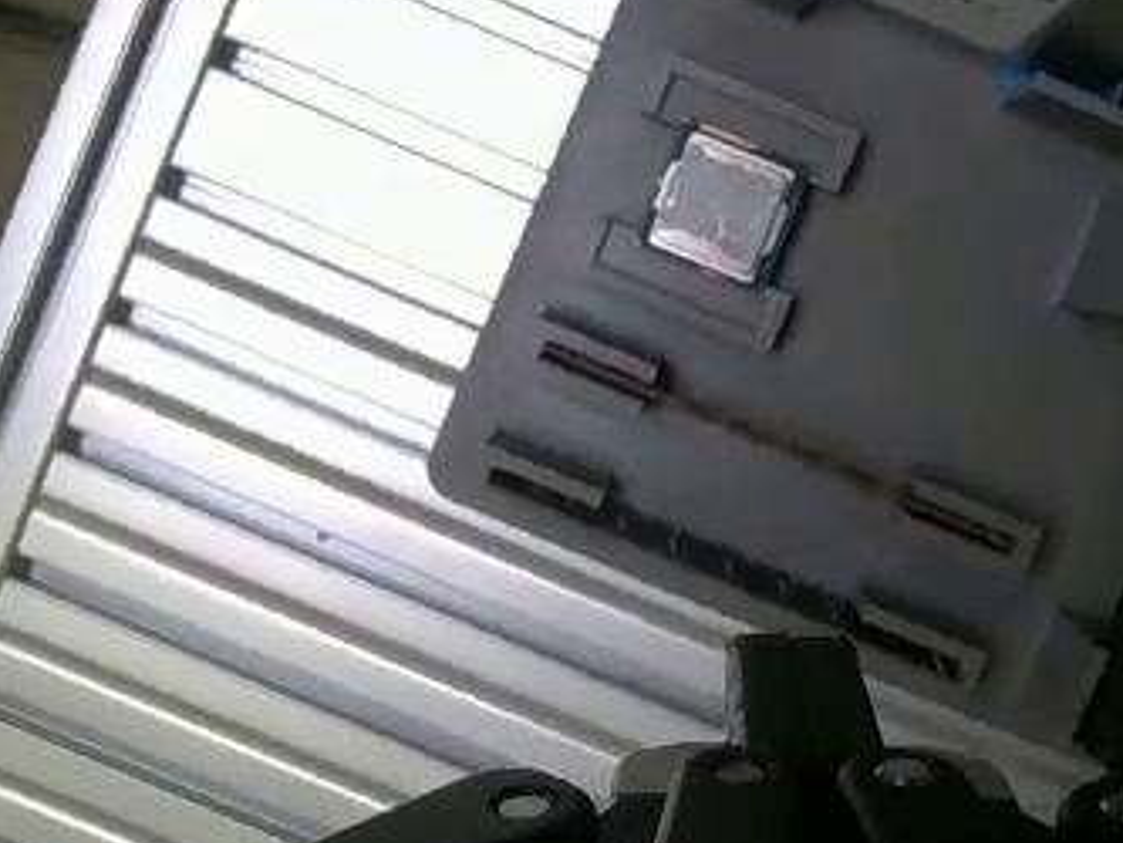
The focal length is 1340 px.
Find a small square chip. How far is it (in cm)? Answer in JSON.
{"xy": [720, 214], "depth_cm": 35.4}
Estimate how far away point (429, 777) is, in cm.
38.2
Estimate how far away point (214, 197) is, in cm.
37.5
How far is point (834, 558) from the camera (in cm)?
36.9
